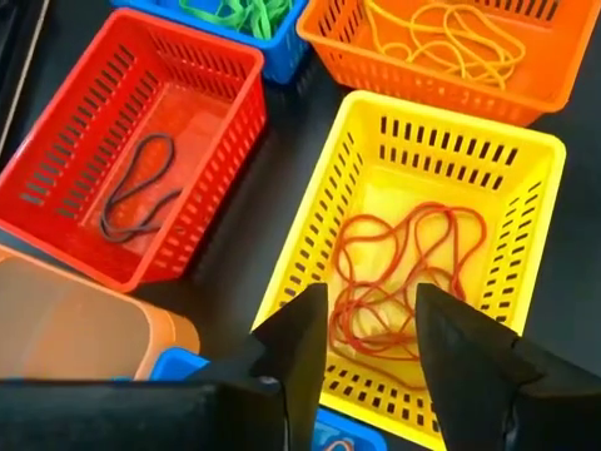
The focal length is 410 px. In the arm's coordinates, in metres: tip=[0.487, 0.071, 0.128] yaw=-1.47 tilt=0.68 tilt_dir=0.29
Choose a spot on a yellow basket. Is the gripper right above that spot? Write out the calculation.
Yellow basket: at (411, 154)
Going straight down, the gripper lands at: (392, 332)
Error right in the image ≈ 0.016 m
Error up in the image ≈ 0.101 m
Image right, in the arm's axes = (cos(yaw), sin(yaw)) = (cos(-1.47), sin(-1.47)) = (0.101, -0.995)
Image up, in the arm's axes = (-sin(yaw), cos(yaw)) = (0.995, 0.101)
Move = error right · image right + error up · image up = 0.016 · (0.101, -0.995) + 0.101 · (0.995, 0.101) = (0.102, -0.006) m
New position = tip + move = (0.487, 0.071) + (0.102, -0.006) = (0.589, 0.065) m
Distance to move = √(0.102² + (-0.006)²) = 0.102 m
Lined up (within 0.02 m)? 0.102 ≥ 0.02, so no
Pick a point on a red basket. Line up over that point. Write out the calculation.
Red basket: at (163, 79)
Going straight down, the gripper lands at: (392, 332)
Error right in the image ≈ -0.159 m
Error up in the image ≈ 0.183 m
Image right, in the arm's axes = (cos(yaw), sin(yaw)) = (cos(-1.47), sin(-1.47)) = (0.101, -0.995)
Image up, in the arm's axes = (-sin(yaw), cos(yaw)) = (0.995, 0.101)
Move = error right · image right + error up · image up = -0.159 · (0.101, -0.995) + 0.183 · (0.995, 0.101) = (0.166, 0.177) m
New position = tip + move = (0.487, 0.071) + (0.166, 0.177) = (0.653, 0.248) m
Distance to move = √(0.166² + 0.177²) = 0.243 m
Lined up before the move (within 0.02 m)? 0.243 ≥ 0.02, so no
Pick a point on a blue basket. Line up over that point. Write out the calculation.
Blue basket: at (286, 48)
Going straight down, the gripper lands at: (392, 332)
Error right in the image ≈ -0.056 m
Error up in the image ≈ 0.170 m
Image right, in the arm's axes = (cos(yaw), sin(yaw)) = (cos(-1.47), sin(-1.47)) = (0.101, -0.995)
Image up, in the arm's axes = (-sin(yaw), cos(yaw)) = (0.995, 0.101)
Move = error right · image right + error up · image up = -0.056 · (0.101, -0.995) + 0.170 · (0.995, 0.101) = (0.163, 0.073) m
New position = tip + move = (0.487, 0.071) + (0.163, 0.073) = (0.650, 0.144) m
Distance to move = √(0.163² + 0.073²) = 0.179 m
Lined up before the move (within 0.02 m)? 0.179 ≥ 0.02, so no
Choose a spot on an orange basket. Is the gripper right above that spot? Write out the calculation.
Orange basket: at (550, 24)
Going straight down, the gripper lands at: (392, 332)
Error right in the image ≈ 0.114 m
Error up in the image ≈ 0.196 m
Image right, in the arm's axes = (cos(yaw), sin(yaw)) = (cos(-1.47), sin(-1.47)) = (0.101, -0.995)
Image up, in the arm's axes = (-sin(yaw), cos(yaw)) = (0.995, 0.101)
Move = error right · image right + error up · image up = 0.114 · (0.101, -0.995) + 0.196 · (0.995, 0.101) = (0.207, -0.094) m
New position = tip + move = (0.487, 0.071) + (0.207, -0.094) = (0.694, -0.023) m
Distance to move = √(0.207² + (-0.094)²) = 0.227 m
Lined up (within 0.02 m)? 0.227 ≥ 0.02, so no
